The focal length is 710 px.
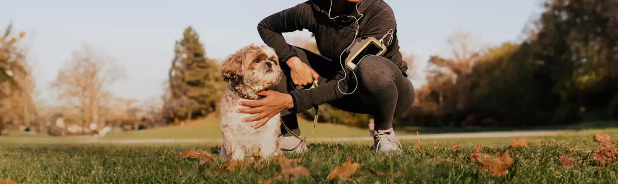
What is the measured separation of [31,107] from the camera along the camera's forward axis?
4975 centimetres

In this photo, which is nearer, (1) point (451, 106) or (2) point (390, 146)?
(2) point (390, 146)

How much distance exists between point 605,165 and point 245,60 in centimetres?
239

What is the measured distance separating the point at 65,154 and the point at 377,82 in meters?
4.89

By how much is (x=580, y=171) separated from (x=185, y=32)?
49.3m

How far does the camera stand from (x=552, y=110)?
39946 millimetres

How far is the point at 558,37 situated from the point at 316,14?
3722 cm

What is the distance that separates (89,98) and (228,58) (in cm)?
4840

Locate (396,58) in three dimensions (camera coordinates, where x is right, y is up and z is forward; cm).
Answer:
(74, 29, 604)

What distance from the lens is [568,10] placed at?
40.1 m

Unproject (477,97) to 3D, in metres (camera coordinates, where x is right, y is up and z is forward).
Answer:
(10.70, -0.32, 44.79)

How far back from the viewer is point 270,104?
4805 mm

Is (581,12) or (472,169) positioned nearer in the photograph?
(472,169)

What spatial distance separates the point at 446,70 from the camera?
2016 inches

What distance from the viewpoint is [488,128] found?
3406cm

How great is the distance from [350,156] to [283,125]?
3.11 feet

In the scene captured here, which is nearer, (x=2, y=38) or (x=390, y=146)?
(x=390, y=146)

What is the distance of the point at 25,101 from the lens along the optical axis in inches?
1903

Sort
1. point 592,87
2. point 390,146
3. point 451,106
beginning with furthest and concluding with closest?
point 451,106 → point 592,87 → point 390,146

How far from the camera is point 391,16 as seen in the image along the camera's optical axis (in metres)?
5.50

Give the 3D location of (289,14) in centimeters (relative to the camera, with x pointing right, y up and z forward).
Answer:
(-15, 63, 584)

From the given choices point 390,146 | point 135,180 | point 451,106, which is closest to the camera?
point 135,180

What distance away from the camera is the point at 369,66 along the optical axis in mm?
5334
